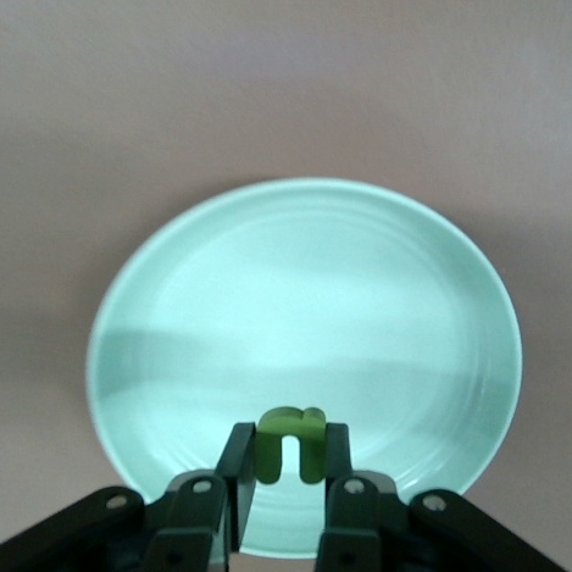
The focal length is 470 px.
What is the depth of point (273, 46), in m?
0.193
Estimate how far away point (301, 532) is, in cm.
25.5
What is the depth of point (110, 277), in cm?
21.8
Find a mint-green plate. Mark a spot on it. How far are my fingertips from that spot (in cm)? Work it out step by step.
Where the fingertips would meet: at (292, 453), depth ≈ 16.4 cm
Mint-green plate: at (333, 296), depth ≈ 22.4 cm
Forward = object depth − fingertip depth = 22.4 − 16.4 = 6.0 cm
Right of the fingertips ≈ 1.5 cm
Down from the fingertips ≈ -5.2 cm
Total distance = √(forward² + right² + down²) = √(6.0² + 1.5² + (-5.2)²) = 8.1 cm
